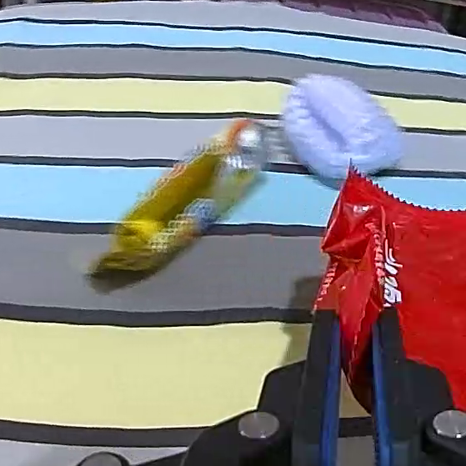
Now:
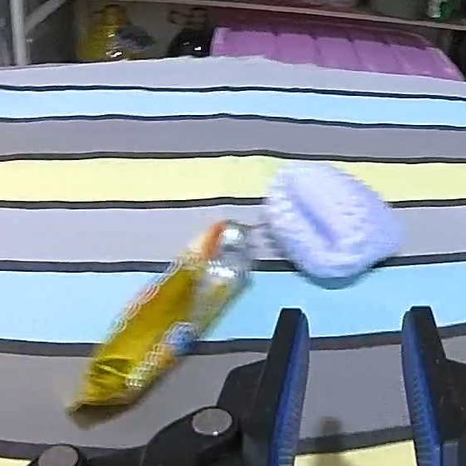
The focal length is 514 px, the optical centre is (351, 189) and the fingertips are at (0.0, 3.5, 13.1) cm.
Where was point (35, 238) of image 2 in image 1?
[61, 139]
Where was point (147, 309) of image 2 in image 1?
[172, 186]
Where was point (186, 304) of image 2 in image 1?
[209, 183]
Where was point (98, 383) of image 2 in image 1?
[122, 243]
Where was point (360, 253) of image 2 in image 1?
[368, 153]
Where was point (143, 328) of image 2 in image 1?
[167, 201]
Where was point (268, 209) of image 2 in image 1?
[282, 120]
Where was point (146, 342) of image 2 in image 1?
[169, 211]
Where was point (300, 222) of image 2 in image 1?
[314, 127]
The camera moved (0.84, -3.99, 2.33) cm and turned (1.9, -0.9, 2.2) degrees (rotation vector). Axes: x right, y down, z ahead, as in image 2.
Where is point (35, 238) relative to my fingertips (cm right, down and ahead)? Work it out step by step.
Match in image 1: (61, 139)
Lens distortion: too large to triangulate
Depth by eye ≈ 23.6 cm
Right of the camera ≈ -16.9 cm
Down from the camera ≈ 2.6 cm
From the fingertips = (right, down, depth) - fingertips = (-16.9, 2.6, 23.6) - (0.0, 3.5, 13.1) = (-16.9, -0.9, 10.5) cm
Between the fingers? no
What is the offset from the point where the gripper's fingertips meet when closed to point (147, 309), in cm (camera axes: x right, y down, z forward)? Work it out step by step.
Match in image 1: (172, 186)
Lens distortion: too large to triangulate
Depth by eye ≈ 18.7 cm
Right of the camera ≈ -8.0 cm
Down from the camera ≈ 4.7 cm
From the fingertips = (right, down, depth) - fingertips = (-8.0, 4.7, 18.7) - (0.0, 3.5, 13.1) = (-8.0, 1.2, 5.6) cm
Between the fingers? no
